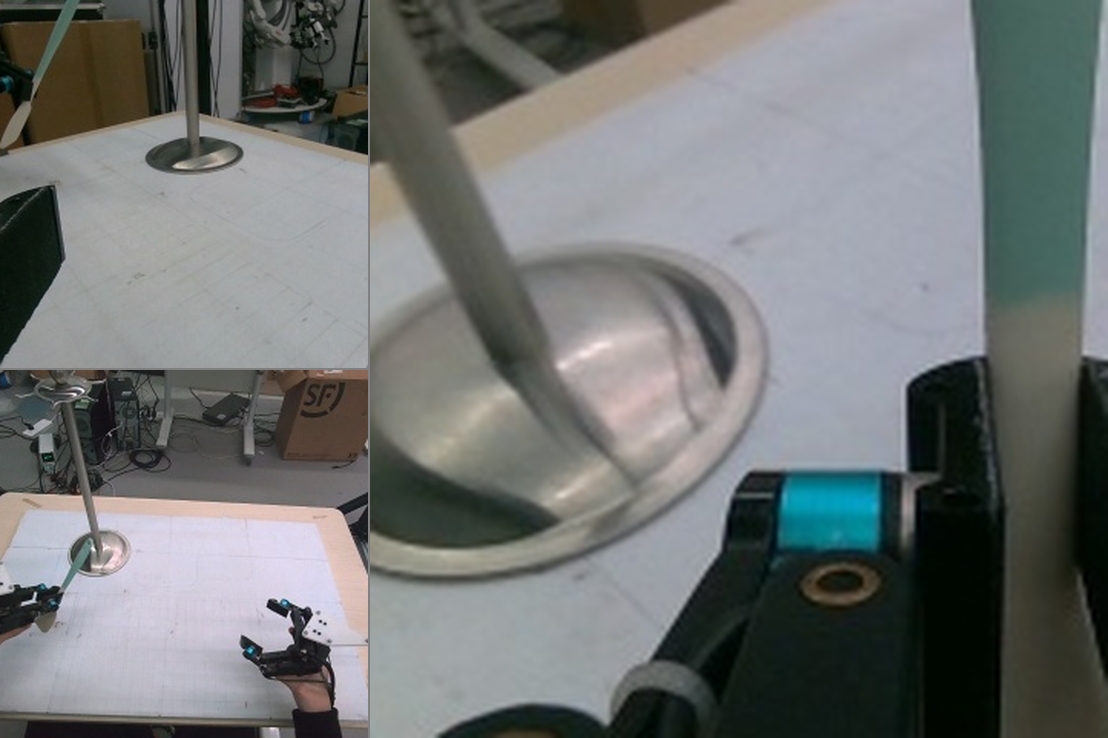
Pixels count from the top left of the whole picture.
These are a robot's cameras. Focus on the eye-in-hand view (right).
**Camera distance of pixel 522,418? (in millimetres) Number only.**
305

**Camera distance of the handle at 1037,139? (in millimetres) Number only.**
84

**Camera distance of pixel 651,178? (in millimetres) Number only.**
411

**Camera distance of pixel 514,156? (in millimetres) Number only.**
442

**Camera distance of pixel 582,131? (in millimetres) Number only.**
450

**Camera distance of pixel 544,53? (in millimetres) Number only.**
2096

